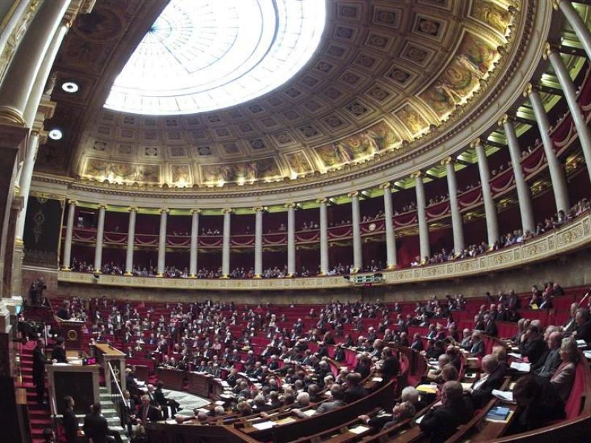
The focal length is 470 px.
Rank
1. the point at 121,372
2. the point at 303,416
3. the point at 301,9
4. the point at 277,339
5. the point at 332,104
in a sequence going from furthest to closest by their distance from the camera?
the point at 332,104
the point at 301,9
the point at 277,339
the point at 121,372
the point at 303,416

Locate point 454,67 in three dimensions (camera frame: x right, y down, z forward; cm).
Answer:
(808, -782, 2398)

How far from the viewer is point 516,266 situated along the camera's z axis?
1813 centimetres

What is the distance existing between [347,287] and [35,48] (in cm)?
2526

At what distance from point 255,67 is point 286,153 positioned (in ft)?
24.8

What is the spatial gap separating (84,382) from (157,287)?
77.4 ft

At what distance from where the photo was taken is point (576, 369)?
16.5ft

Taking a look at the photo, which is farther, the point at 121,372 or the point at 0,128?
the point at 121,372

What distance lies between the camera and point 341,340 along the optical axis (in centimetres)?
1934

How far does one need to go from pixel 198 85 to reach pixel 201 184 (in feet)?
29.0

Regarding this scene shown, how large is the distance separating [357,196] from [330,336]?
15759 millimetres

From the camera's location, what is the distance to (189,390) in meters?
18.5

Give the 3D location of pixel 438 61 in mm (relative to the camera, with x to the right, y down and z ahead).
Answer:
(7315, -8185, 24181)

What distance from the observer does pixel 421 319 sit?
1856cm

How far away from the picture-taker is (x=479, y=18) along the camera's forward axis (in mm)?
20397

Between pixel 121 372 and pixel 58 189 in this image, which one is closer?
pixel 121 372

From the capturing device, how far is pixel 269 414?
8.33 meters

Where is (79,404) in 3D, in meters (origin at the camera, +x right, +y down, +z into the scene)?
(-5.30, 4.49, 11.62)

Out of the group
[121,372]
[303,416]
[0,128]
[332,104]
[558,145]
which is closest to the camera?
[0,128]

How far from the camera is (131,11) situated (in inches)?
714

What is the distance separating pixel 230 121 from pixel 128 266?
43.6ft

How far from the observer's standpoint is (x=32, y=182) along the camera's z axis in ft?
102

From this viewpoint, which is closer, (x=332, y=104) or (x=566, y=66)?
(x=566, y=66)
